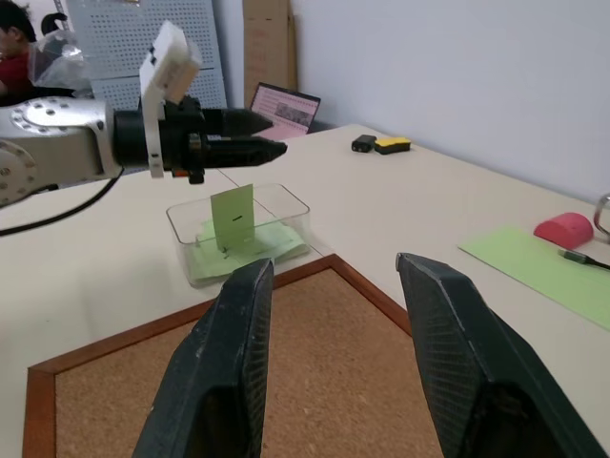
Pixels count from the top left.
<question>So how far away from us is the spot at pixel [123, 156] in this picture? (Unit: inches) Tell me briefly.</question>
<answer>About 11.3 in from the camera.</answer>
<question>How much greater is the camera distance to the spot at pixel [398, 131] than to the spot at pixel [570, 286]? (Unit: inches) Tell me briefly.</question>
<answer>Around 20.1 in deeper.</answer>
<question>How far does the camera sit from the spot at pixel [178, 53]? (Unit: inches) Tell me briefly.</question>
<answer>Approximately 9.6 in.</answer>
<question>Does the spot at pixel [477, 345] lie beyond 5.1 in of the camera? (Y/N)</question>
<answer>N</answer>
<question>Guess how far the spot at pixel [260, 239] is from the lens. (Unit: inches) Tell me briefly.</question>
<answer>About 17.9 in.</answer>
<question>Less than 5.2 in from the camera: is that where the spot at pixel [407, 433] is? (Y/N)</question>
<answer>N</answer>
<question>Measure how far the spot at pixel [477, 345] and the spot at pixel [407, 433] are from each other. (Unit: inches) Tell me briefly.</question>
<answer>Straight line: 8.3 in.</answer>
